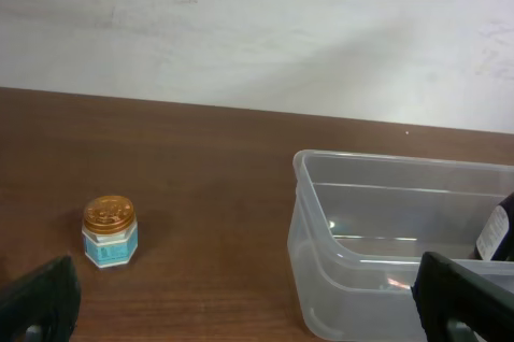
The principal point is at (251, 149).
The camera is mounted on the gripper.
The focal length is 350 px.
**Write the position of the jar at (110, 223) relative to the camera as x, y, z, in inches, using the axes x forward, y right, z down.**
(10.8, -4.4, 2.3)

